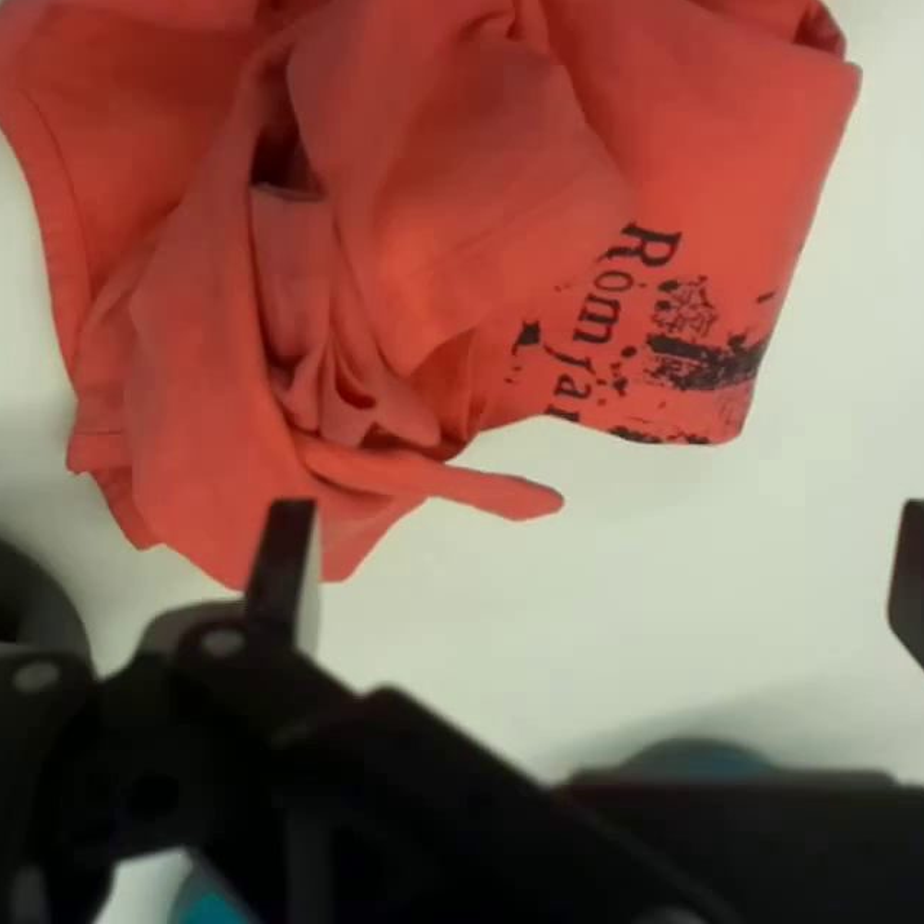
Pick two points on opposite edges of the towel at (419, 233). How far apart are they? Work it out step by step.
Actual span: about 22.0 cm
Opposite edges: (42, 233), (804, 233)
Apparent span = 804 - 42 = 762 px
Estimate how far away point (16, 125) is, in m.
0.300
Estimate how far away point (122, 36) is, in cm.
28.7
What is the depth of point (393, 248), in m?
0.255
